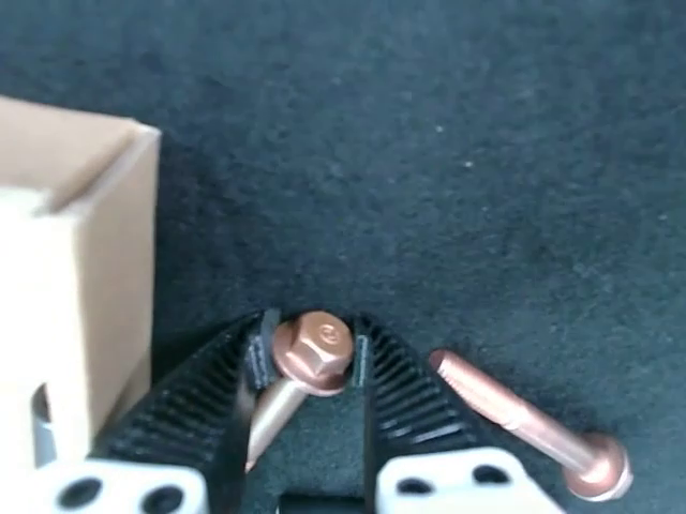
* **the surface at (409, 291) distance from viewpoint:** 13.0 cm
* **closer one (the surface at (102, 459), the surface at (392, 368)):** The surface at (102, 459)
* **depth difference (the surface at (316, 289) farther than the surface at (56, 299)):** 4.1 cm
